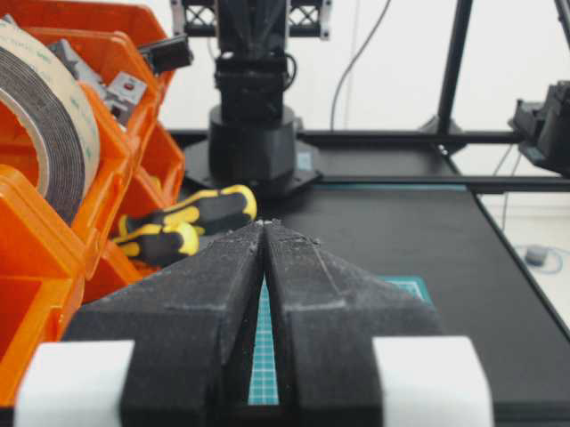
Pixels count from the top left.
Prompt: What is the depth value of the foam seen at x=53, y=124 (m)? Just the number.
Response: 0.239

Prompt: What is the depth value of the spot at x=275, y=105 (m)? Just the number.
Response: 0.763

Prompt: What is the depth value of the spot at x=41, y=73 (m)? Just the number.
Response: 0.231

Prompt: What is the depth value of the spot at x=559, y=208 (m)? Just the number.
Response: 2.252

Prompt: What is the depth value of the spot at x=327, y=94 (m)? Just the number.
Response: 1.868

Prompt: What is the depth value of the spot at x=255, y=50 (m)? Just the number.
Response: 0.510

